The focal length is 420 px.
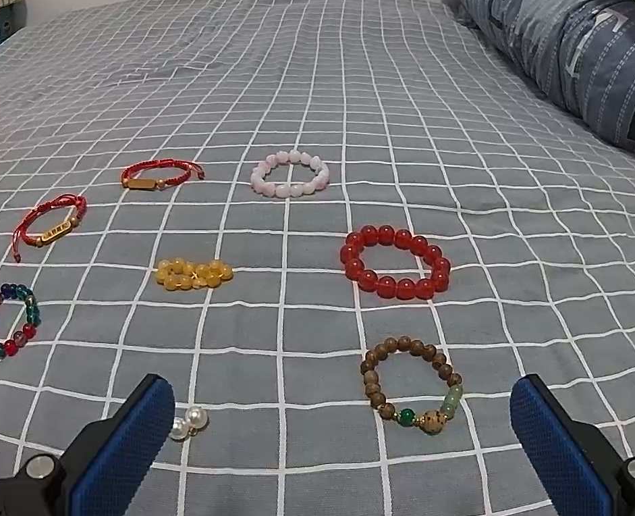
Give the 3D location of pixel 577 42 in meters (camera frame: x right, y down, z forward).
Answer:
(0.407, -0.349, 0.501)

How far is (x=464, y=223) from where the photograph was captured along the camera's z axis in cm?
33.1

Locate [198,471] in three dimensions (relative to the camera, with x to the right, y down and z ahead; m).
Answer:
(-0.059, 0.102, 0.177)

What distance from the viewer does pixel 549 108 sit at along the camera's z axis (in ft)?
2.061

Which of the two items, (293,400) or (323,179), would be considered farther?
(323,179)

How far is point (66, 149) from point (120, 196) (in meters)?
0.174

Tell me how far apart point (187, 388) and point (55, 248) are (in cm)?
18.4

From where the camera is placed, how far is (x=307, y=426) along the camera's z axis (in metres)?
0.198

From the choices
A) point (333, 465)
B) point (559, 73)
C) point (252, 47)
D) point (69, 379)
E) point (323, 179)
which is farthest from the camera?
point (252, 47)

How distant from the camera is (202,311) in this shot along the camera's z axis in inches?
10.08

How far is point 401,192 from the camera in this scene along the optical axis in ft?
1.188

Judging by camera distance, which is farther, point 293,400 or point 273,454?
point 293,400

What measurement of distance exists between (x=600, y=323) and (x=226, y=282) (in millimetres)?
268

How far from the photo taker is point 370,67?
69.4 centimetres

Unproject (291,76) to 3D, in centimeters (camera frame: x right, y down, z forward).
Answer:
(-4.7, -30.0, 64.4)

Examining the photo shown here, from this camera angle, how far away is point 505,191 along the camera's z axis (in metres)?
0.367

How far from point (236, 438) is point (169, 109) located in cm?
46.8

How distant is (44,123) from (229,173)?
1.232 feet

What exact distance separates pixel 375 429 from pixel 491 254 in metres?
0.176

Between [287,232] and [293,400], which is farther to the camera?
[287,232]

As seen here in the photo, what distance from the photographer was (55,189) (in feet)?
1.175

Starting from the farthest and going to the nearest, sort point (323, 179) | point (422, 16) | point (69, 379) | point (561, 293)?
point (422, 16), point (323, 179), point (561, 293), point (69, 379)

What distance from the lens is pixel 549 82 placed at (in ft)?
2.053
